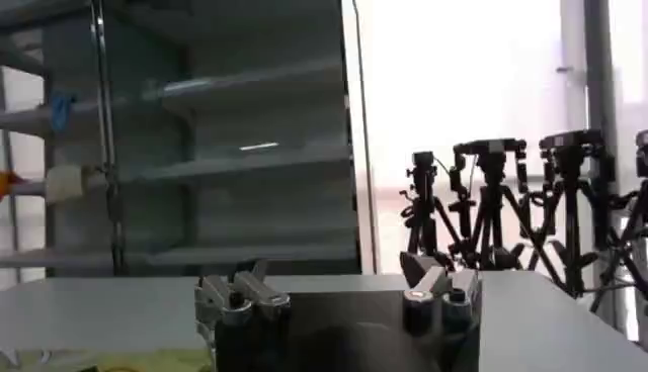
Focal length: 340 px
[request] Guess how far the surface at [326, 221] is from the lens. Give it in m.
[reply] 1.597 m
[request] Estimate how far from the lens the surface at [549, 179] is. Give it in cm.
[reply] 138.9 cm
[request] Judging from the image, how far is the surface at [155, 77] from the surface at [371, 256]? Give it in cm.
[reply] 128.8 cm
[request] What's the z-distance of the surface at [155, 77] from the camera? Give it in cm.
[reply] 156.6 cm
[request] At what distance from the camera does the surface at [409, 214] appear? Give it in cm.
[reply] 145.6 cm
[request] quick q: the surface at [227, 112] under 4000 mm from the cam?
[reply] Yes
